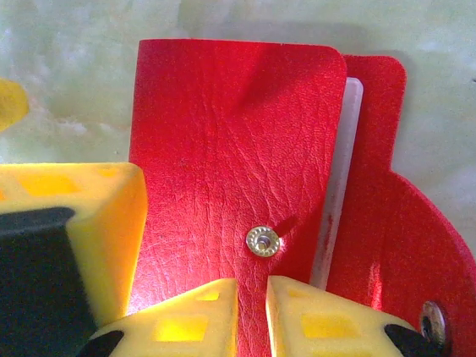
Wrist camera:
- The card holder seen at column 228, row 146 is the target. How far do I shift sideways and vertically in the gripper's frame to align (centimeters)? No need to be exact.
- left by 1 centimeter, up by 4 centimeters
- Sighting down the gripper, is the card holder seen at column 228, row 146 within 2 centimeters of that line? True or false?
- false
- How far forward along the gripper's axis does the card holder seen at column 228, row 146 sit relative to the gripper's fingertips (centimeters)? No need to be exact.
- 2 centimeters
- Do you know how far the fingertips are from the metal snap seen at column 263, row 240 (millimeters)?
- 16 millimeters
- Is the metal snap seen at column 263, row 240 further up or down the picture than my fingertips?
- up
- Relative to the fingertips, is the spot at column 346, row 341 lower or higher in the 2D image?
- lower
